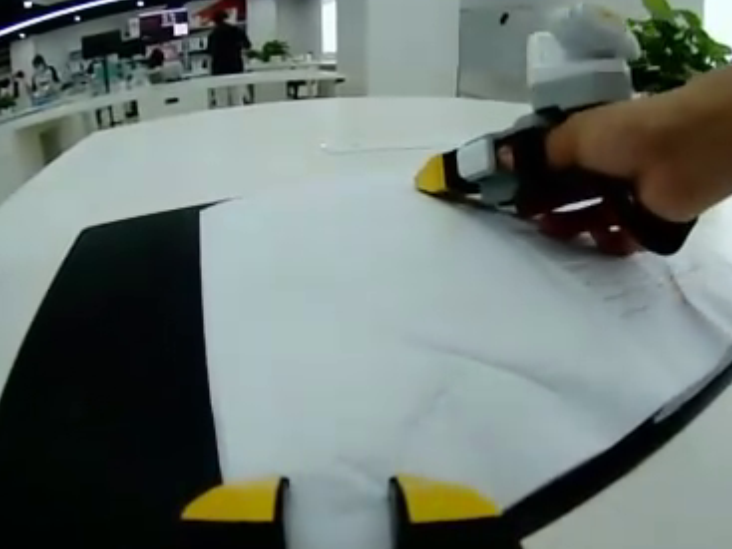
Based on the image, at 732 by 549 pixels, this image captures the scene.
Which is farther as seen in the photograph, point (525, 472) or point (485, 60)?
point (485, 60)

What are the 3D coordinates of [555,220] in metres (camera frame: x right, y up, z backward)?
(0.130, 0.038, -0.267)

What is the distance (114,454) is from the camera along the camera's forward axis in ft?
0.40

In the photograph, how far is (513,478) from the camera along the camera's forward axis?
0.389 feet

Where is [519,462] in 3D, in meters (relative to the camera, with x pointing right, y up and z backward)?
(0.052, -0.062, -0.123)

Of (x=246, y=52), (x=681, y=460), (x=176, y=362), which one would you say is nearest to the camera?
(x=681, y=460)

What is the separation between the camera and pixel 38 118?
1.72 meters

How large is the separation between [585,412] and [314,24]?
728.4 centimetres

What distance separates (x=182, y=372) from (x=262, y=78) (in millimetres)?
2425

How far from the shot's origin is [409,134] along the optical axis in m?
0.60

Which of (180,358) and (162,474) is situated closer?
(162,474)

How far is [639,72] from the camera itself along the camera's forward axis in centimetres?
65.0

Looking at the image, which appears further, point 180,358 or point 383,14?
point 383,14

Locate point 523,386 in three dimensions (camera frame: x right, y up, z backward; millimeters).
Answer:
(62, -43, -152)

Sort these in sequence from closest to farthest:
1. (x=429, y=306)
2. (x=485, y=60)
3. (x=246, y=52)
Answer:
(x=429, y=306)
(x=485, y=60)
(x=246, y=52)

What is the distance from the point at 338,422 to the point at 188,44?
5058 mm

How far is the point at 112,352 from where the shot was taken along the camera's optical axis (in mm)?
172

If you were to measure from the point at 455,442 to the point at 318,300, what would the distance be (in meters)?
0.10

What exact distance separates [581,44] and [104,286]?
326mm

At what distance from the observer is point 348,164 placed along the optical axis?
1.448 feet

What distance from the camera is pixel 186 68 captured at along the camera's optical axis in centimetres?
365.0

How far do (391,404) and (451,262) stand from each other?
0.11m

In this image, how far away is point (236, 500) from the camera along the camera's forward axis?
9.2 centimetres
